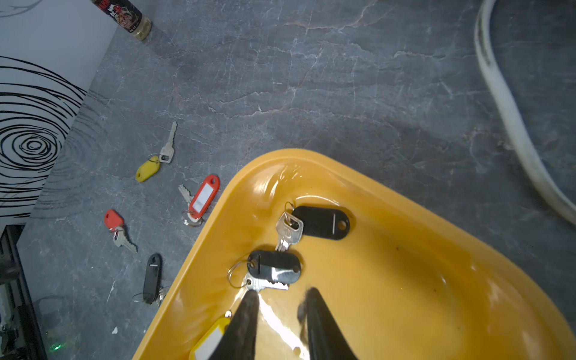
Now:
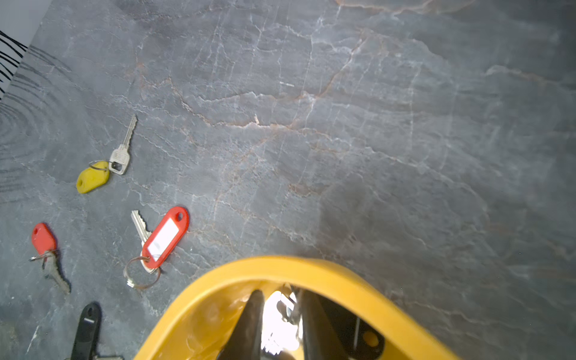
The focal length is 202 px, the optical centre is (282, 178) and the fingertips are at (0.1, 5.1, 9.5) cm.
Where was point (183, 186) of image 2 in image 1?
[214, 161]
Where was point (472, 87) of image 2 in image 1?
[386, 66]
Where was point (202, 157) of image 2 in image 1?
[225, 140]
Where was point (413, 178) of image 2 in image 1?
[357, 125]
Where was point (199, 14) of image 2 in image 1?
[215, 47]
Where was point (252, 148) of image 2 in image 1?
[258, 127]
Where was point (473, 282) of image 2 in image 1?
[395, 177]
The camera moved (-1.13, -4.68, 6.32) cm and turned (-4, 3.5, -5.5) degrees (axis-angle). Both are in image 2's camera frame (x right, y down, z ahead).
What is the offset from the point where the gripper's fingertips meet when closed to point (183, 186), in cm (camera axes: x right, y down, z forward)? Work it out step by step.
Same point in image 1: (214, 161)
Lens distortion: small
Without the rotation = (214, 161) rotated by (4, -3.5, 5.5) degrees = (202, 139)
Disparity in y = 139 − 186 = -47 px
Pixels from centre = 139 − 178 = -39 px
Depth = (focal length × move down − pixels from centre × move ahead) ÷ disparity = (202 × (-4.68) − (-39) × 6.32) ÷ (-47) = (-945.36 − (-246.48)) ÷ (-47) = -698.88 ÷ (-47) = 14.9 cm
Right of the camera = (x − centre x) × depth ÷ focal length = (183 − 282) × 14.9 ÷ 202 = -7.3 cm
Down from the camera = (y − centre y) × depth ÷ focal length = (186 − 178) × 14.9 ÷ 202 = 0.6 cm
From the fingertips = (right, down, depth) − fingertips = (-7.3, 0.6, 14.9) − (0.1, 5.1, 9.5) = (-7.4, -4.5, 5.4) cm
Between the fingers? no
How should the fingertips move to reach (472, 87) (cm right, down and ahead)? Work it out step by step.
Same point in image 1: (386, 66)
Lens distortion: small
Without the rotation = (386, 66) rotated by (4, -3.5, 5.5) degrees = (386, 61)
Disparity in x = 386 − 472 = -86 px
Pixels from centre = 386 − 282 = 104 px
Depth = (focal length × move right − pixels from centre × move ahead) ÷ disparity = (202 × (-1.13) − 104 × 6.32) ÷ (-86) = (-228.26 − 657.28) ÷ (-86) = -885.54 ÷ (-86) = 10.3 cm
Right of the camera ≈ 9.7 cm
Down from the camera ≈ -4.3 cm
From the fingertips = (right, down, depth) − fingertips = (9.7, -4.3, 10.3) − (0.1, 5.1, 9.5) = (9.6, -9.4, 0.8) cm
Between the fingers? no
